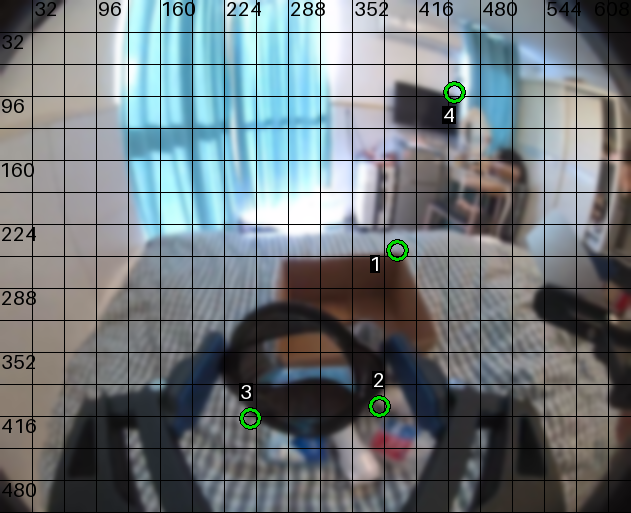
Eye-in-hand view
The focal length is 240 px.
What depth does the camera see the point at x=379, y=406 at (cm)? 31.2 cm.
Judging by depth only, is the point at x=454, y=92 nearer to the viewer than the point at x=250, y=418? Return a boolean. False
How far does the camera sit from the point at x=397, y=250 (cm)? 55.6 cm.
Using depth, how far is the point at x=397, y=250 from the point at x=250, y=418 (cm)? 47.5 cm.
